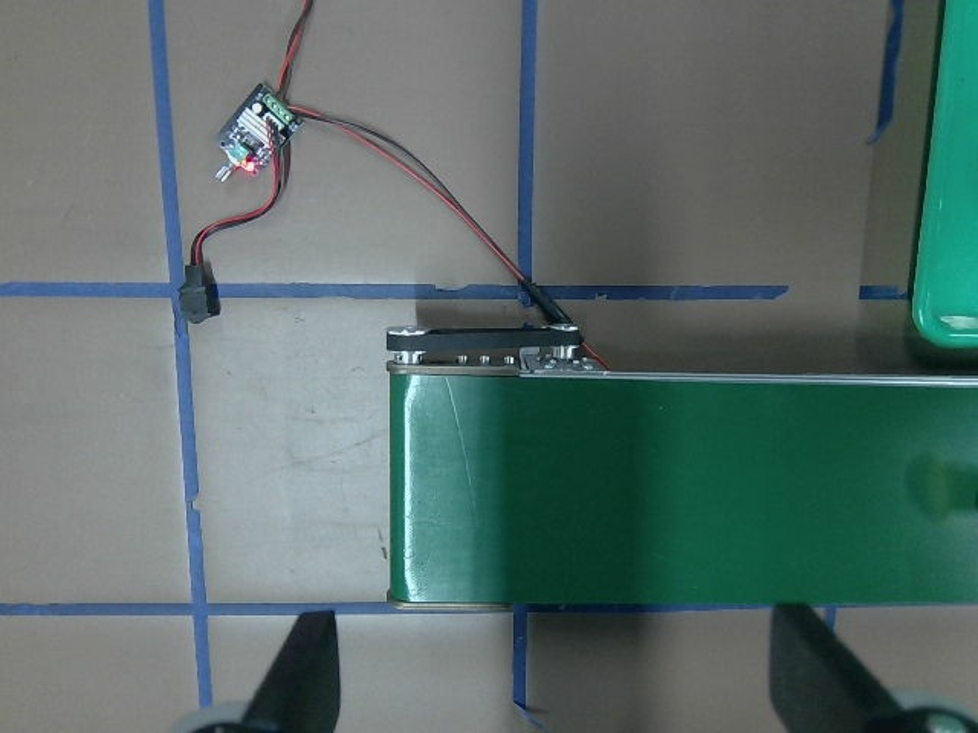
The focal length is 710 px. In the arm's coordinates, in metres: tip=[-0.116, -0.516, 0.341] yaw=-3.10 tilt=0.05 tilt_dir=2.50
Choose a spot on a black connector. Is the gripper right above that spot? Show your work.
Black connector: pixel (199, 290)
Going straight down, the gripper lands at: (499, 399)
Gap right in the picture ≈ -0.195 m
Gap up in the picture ≈ 0.067 m
Picture right, in the arm's axes = (cos(yaw), sin(yaw)) = (cos(-3.10), sin(-3.10)) = (-0.999, -0.042)
Picture up, in the arm's axes = (-sin(yaw), cos(yaw)) = (0.042, -0.999)
Move = gap right × picture right + gap up × picture up = -0.195 × (-0.999, -0.042) + 0.067 × (0.042, -0.999) = (0.198, -0.059) m
New position = tip + move = (-0.116, -0.516) + (0.198, -0.059) = (0.082, -0.575) m
Distance to move = √(0.198² + (-0.059)²) = 0.207 m
Lined up (within 0.02 m)? 0.207 ≥ 0.02, so no
